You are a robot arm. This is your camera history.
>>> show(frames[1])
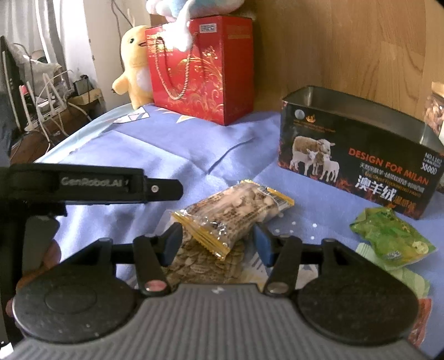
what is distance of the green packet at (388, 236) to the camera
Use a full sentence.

The green packet at (388, 236) appears at a camera distance of 0.125 m.

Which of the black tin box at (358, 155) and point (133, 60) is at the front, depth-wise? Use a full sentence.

Comparing the black tin box at (358, 155) with point (133, 60), the nearer to the camera is the black tin box at (358, 155).

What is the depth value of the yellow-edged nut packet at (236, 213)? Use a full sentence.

The distance between the camera and the yellow-edged nut packet at (236, 213) comes out to 0.150 m.

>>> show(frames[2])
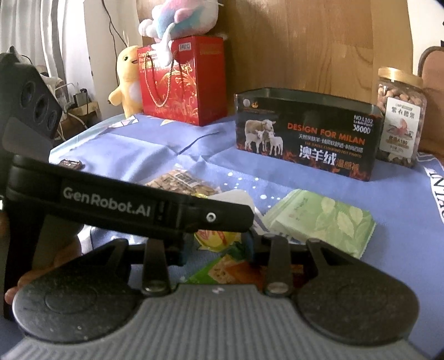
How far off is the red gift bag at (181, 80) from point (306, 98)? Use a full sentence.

The estimated distance from the red gift bag at (181, 80) to point (306, 98) is 0.257 m.

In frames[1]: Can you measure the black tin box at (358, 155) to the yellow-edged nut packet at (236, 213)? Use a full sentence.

The distance separating the black tin box at (358, 155) and the yellow-edged nut packet at (236, 213) is roughly 0.140 m.

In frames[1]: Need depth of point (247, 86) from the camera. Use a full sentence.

The range from the camera to point (247, 86) is 0.362 m.

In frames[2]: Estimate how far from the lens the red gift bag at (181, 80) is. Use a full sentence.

The red gift bag at (181, 80) has a depth from the camera of 0.402 m.

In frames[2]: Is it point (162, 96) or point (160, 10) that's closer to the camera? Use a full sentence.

The nearer to the camera, of point (162, 96) and point (160, 10), is point (160, 10).

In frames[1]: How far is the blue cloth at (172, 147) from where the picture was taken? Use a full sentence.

The camera is separated from the blue cloth at (172, 147) by 0.299 m.

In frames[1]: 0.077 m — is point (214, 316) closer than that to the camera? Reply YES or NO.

YES

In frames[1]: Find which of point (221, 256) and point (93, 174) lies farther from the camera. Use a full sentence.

Checking point (221, 256) against point (93, 174), the farther from the camera turns out to be point (221, 256).

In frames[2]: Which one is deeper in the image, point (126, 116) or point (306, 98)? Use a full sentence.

Of the two, point (306, 98) and point (126, 116), the farther is point (126, 116).

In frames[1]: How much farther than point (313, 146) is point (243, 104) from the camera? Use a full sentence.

The depth gap between point (313, 146) and the farther point (243, 104) is 0.173 m.

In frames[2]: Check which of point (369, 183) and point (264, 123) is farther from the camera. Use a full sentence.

Out of point (369, 183) and point (264, 123), the one further from the camera is point (264, 123).

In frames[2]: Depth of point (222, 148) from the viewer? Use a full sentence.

Point (222, 148) lies at roughly 0.312 m from the camera.

